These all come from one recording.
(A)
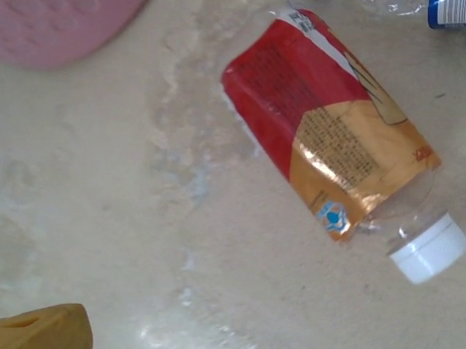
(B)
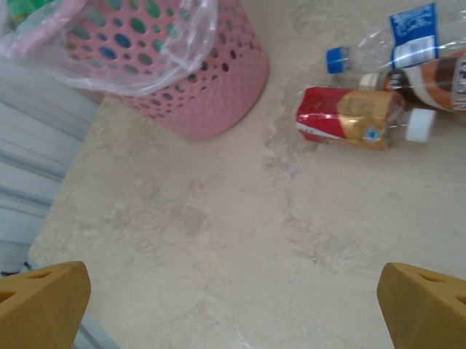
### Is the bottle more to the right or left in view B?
right

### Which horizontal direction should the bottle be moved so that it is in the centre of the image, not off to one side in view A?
left

